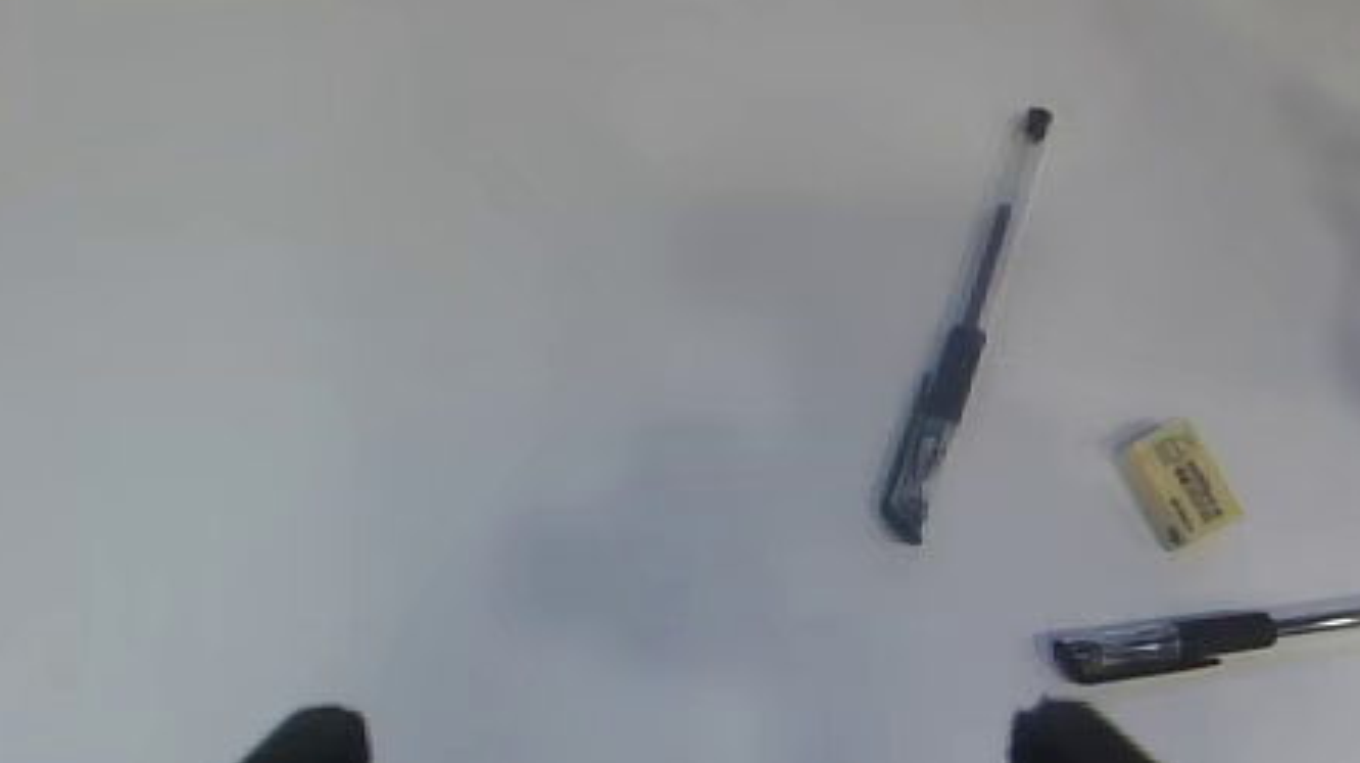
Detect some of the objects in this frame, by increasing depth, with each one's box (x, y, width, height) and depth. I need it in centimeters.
1. black pen: [879, 107, 175, 438], 42.0 cm
2. small yellow box: [1121, 420, 123, 132], 43.0 cm

